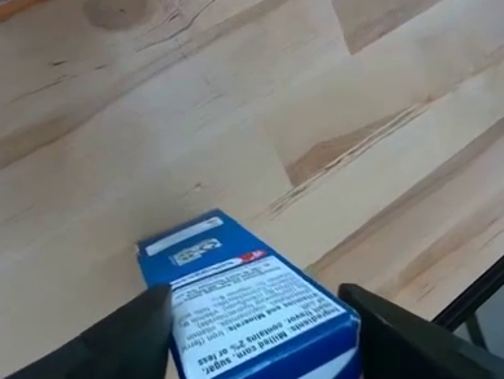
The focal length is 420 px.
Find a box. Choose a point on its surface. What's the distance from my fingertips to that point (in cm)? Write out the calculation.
Where the fingertips would meet: pixel (261, 304), depth ≈ 11.0 cm
Box: pixel (264, 335), depth ≈ 9.3 cm
Forward = object depth - fingertip depth = 9.3 - 11.0 = -1.7 cm
Right of the fingertips ≈ -0.1 cm
Down from the fingertips ≈ 0.4 cm
Total distance = √(forward² + right² + down²) = √((-1.7)² + (-0.1)² + 0.4²) = 1.7 cm
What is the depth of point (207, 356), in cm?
9.2
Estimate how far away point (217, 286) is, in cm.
12.3
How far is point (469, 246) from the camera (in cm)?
29.3
